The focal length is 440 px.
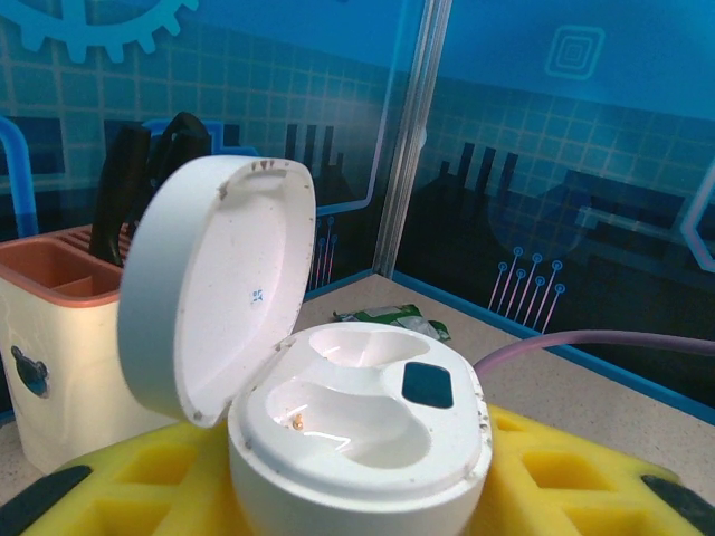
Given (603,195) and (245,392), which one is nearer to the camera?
(245,392)

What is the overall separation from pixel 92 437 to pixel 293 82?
1.656ft

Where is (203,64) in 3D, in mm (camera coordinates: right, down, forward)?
(-181, -239, 508)

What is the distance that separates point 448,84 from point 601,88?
0.871 feet

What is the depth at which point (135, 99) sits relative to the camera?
46.1cm

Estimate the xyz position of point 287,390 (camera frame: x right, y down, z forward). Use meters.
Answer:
(-0.011, 0.020, 0.069)

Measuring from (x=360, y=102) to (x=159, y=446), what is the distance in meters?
0.757

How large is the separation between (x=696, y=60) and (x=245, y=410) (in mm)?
803

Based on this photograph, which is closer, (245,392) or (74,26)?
(245,392)

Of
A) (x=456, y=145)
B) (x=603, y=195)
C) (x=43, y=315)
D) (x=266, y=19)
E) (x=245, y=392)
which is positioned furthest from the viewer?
(x=456, y=145)

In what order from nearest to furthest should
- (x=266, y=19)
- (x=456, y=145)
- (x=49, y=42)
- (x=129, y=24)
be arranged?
1. (x=49, y=42)
2. (x=129, y=24)
3. (x=266, y=19)
4. (x=456, y=145)

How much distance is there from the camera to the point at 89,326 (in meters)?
0.303

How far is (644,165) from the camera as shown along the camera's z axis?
673mm

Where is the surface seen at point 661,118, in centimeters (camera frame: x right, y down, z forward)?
(45.9, -22.4, 64.8)

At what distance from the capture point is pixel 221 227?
7.4cm

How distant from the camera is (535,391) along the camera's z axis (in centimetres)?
63.5

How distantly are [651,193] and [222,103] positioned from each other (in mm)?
651

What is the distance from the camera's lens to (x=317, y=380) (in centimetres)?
7.2

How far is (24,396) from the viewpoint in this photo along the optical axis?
0.363 m

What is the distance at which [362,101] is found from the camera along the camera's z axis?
0.759 meters

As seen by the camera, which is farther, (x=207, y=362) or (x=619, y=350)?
(x=619, y=350)

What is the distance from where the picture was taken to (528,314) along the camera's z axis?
0.835 meters

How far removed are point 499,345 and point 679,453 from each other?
27.5cm
